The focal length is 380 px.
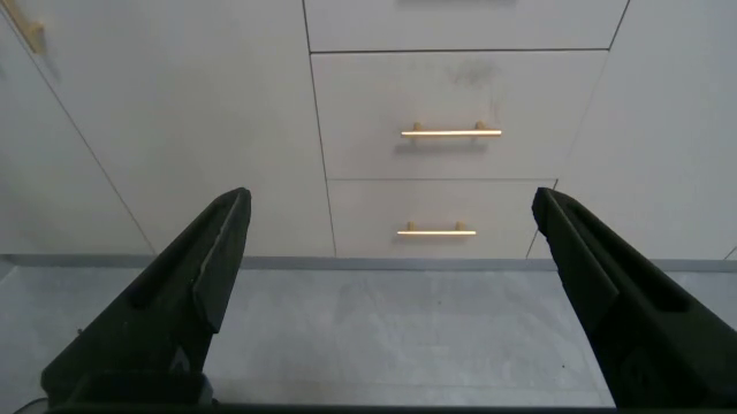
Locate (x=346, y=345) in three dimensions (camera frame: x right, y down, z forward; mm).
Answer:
(-41, 291, 781)

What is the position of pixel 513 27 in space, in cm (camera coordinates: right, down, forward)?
(20.5, -24.9, 52.1)

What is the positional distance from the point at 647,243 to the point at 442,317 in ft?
1.654

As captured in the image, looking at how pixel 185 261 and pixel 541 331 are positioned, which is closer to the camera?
pixel 185 261

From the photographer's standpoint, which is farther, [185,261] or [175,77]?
[175,77]

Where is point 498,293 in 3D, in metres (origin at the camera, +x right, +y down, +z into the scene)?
(0.299, 0.200, 0.852)

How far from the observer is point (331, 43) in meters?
0.530

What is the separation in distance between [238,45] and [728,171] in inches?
35.06

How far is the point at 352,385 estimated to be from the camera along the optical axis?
2.432 feet

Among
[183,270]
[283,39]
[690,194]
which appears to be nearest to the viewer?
[183,270]

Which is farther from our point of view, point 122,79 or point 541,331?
point 541,331

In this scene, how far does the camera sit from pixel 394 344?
31.09 inches

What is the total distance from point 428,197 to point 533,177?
0.651 feet

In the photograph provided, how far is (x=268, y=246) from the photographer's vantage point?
85.3cm

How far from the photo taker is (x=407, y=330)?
31.64 inches

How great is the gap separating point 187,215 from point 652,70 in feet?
2.836

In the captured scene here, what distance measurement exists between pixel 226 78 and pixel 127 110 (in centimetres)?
18.8

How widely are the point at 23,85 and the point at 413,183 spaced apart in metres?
0.655

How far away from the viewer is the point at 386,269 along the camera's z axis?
0.904m

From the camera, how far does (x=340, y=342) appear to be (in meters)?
0.782

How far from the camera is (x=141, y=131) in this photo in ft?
2.107

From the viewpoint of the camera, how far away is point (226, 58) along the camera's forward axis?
54.6 cm

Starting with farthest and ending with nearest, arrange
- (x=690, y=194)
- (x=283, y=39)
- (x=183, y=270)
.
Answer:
(x=690, y=194), (x=283, y=39), (x=183, y=270)
